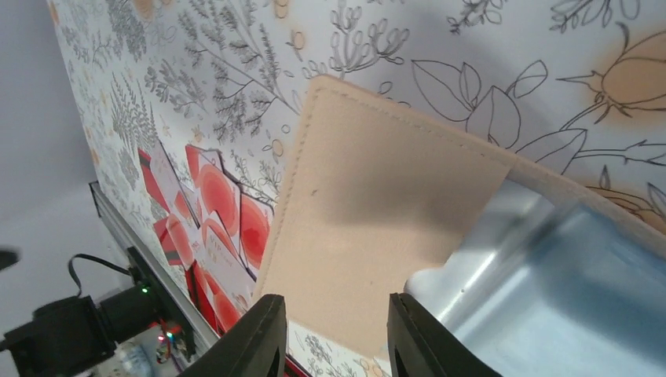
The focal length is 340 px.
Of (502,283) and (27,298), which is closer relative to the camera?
(502,283)

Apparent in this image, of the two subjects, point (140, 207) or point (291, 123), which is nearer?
point (291, 123)

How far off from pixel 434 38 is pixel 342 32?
38mm

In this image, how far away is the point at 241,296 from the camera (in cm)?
26.0

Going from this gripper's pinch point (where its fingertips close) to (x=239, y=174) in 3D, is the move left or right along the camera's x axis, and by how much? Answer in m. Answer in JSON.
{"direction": "left", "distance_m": 0.062}

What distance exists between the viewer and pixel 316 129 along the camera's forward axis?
3.89 inches

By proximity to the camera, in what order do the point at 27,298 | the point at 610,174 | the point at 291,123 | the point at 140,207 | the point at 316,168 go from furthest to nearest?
the point at 27,298 → the point at 140,207 → the point at 291,123 → the point at 316,168 → the point at 610,174

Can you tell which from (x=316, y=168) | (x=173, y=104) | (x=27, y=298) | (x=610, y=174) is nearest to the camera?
(x=610, y=174)

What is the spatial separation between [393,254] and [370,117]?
4.7 centimetres

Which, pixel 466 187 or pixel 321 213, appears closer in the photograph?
pixel 466 187

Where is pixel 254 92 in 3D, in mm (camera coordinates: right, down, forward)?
(-42, -52, 176)

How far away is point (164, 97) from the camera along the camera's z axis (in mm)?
264

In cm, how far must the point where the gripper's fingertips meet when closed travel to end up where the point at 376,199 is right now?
3.5

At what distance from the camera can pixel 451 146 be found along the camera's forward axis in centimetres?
9.0

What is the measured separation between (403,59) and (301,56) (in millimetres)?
51

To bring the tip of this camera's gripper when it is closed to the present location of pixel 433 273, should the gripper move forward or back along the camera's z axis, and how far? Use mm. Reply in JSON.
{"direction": "forward", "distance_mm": 21}

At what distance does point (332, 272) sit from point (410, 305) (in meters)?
0.05

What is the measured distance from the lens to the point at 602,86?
77 mm

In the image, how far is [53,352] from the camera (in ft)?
1.20

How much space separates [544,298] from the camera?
101mm

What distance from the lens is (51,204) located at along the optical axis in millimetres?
604

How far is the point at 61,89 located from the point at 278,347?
26.06 inches

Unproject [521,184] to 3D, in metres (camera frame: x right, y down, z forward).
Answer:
(0.053, -0.002, 0.094)

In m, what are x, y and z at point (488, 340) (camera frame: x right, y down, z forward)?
(0.055, 0.053, 0.120)

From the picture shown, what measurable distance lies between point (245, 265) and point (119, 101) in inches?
9.55

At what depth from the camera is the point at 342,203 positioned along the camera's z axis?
11.0 centimetres

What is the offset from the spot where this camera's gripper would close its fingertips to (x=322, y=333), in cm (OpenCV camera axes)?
(-0.7, 2.7, 4.9)
